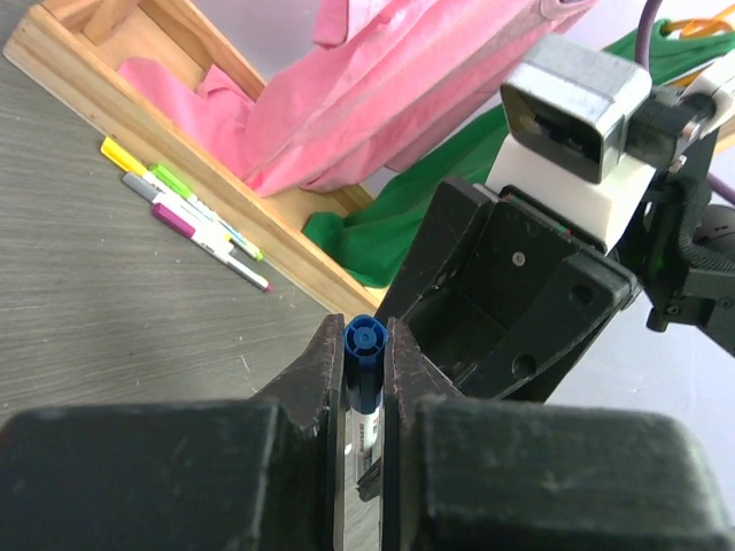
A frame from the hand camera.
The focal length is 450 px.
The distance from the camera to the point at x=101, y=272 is 34.1 cm.
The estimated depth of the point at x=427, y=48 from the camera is 41.0 cm.
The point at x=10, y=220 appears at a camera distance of 30.5 cm.
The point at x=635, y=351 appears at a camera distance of 64.5 cm.
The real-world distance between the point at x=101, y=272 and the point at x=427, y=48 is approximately 33.8 cm.
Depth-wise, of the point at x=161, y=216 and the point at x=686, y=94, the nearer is the point at x=686, y=94.
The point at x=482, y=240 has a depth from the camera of 18.7 cm.
